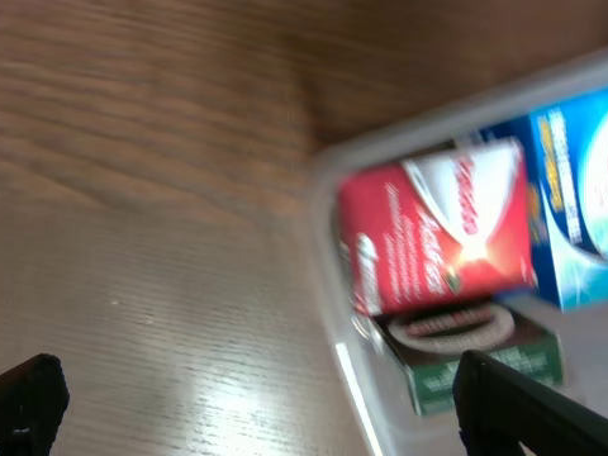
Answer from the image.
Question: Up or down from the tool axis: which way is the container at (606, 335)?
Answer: Down.

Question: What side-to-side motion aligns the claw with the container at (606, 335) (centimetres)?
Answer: Right: 20.4 cm.

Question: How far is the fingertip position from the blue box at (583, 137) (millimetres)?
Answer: 201 mm.

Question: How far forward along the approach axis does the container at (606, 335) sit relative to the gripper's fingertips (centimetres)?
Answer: 11.3 cm.

